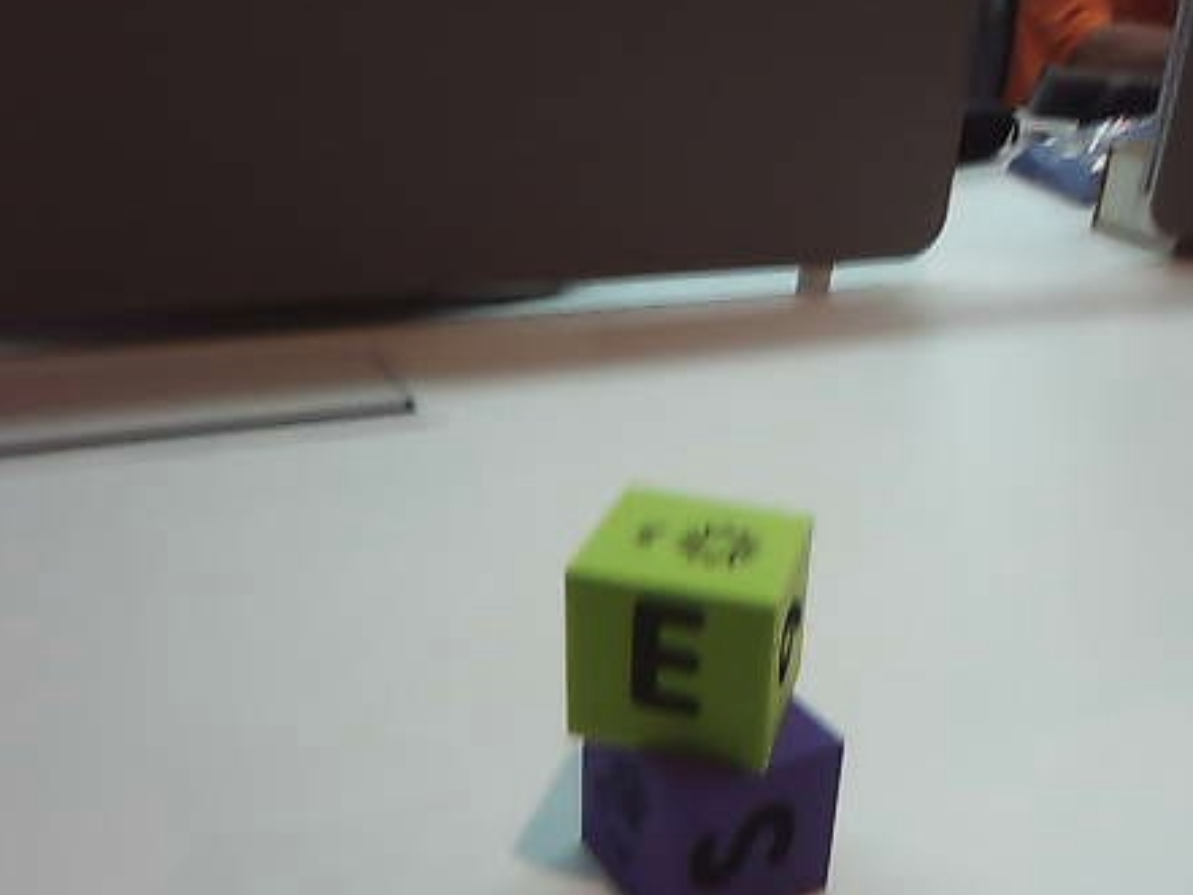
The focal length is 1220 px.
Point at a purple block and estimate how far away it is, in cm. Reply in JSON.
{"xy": [712, 828], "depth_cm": 29.9}
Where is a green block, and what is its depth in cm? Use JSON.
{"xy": [685, 628], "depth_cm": 28.5}
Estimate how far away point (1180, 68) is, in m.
0.936
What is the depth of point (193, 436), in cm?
57.5
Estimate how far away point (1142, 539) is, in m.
0.550
